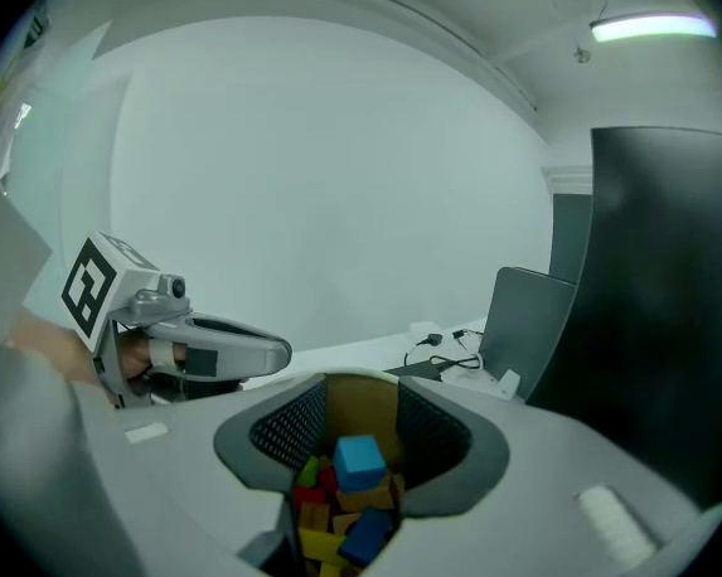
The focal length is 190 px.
(1) Camera-to-point [270, 154] range (meters)? Answer in JSON.
Solution: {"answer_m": 0.352}
(2) Of the two, point [359, 190] and point [485, 270], which one is farther back? Answer in JSON.
Solution: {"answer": "point [485, 270]"}
(3) distance from camera to point [245, 185] (meters)? Answer in JSON.
Solution: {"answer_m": 0.359}
